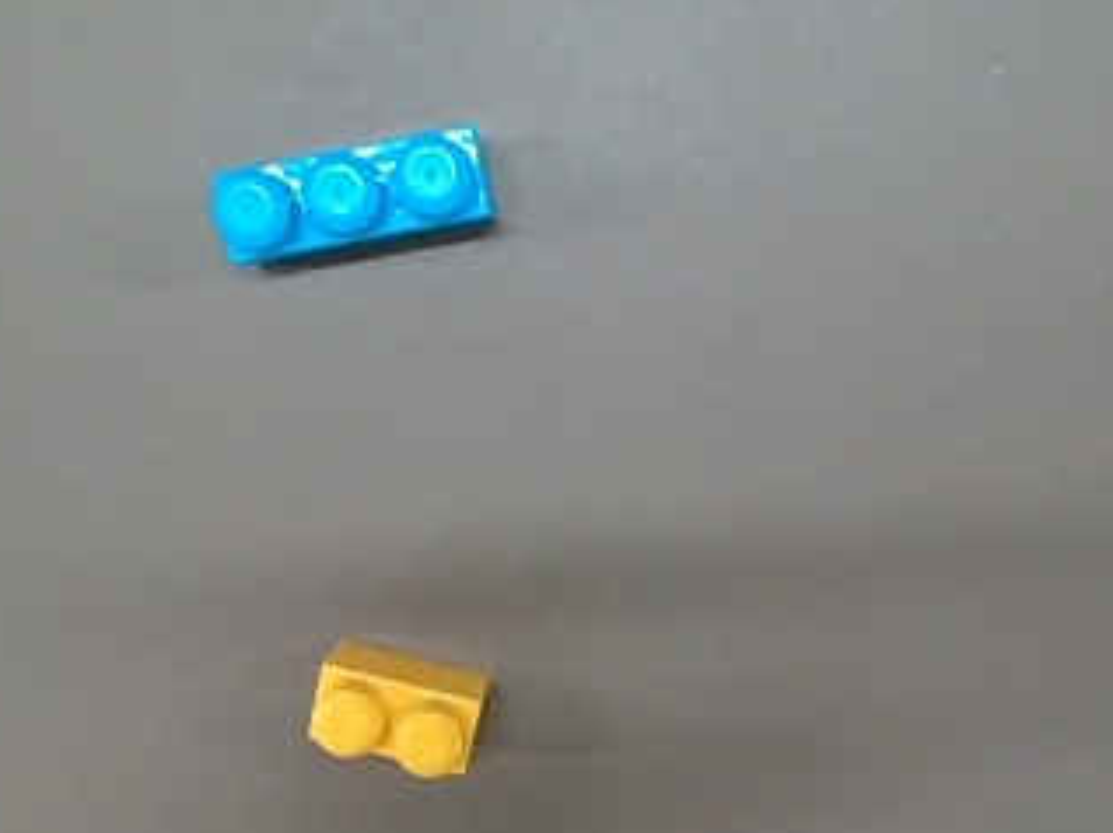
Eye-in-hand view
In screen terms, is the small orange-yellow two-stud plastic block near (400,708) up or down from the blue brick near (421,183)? Down.
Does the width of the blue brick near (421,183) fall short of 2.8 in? Yes.
